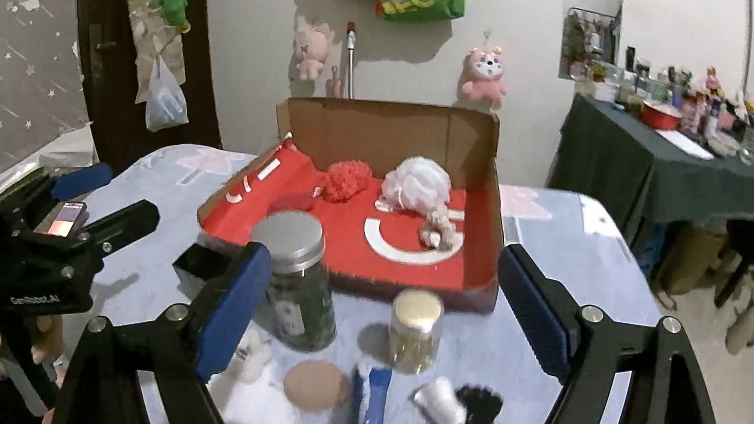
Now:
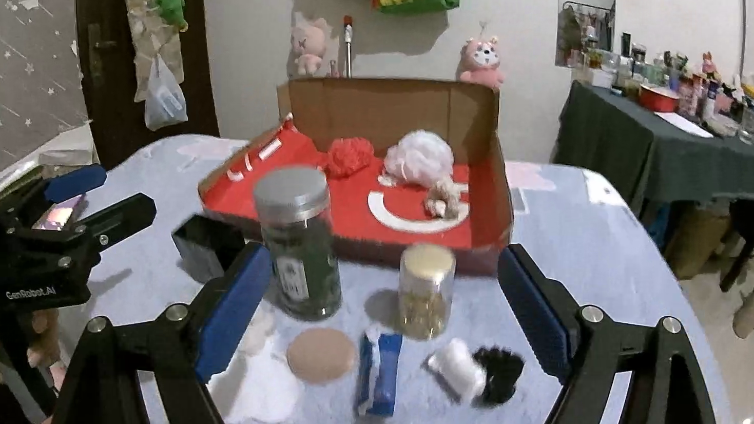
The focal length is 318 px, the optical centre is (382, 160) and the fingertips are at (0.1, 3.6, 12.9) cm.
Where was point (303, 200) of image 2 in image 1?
[301, 253]
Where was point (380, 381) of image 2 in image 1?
[369, 413]
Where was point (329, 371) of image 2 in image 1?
[322, 401]
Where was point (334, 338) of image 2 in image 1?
[328, 370]
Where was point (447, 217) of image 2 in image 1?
[441, 249]
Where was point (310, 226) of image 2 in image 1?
[307, 274]
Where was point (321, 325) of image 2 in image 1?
[316, 356]
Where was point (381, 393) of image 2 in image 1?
out of view
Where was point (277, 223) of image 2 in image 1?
[276, 272]
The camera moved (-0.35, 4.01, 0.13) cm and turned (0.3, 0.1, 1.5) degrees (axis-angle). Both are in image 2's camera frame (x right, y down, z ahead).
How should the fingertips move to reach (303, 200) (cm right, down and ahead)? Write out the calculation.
In image 1: (301, 253)
Lens distortion: too large to triangulate
Depth: about 20.6 cm
Right of the camera = (x - centre x) * depth / focal length = (303 - 382) * 20.6 / 318 = -5.1 cm
Down from the camera = (y - centre y) * depth / focal length = (200 - 160) * 20.6 / 318 = 2.6 cm
Offset = (right, down, depth) - fingertips = (-5.1, 2.6, 20.6) - (0.1, 3.6, 12.9) = (-5.2, -1.0, 7.7) cm
If I closed now, would that point be between the fingertips? no
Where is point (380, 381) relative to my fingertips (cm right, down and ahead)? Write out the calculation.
In image 1: (369, 413)
Lens distortion: too large to triangulate
Depth: about 18.3 cm
Right of the camera: about -0.1 cm
Down from the camera: about 15.4 cm
Offset = (right, down, depth) - fingertips = (-0.1, 15.4, 18.3) - (0.1, 3.6, 12.9) = (-0.2, 11.8, 5.4) cm
If I closed now, would that point be between the fingertips? no
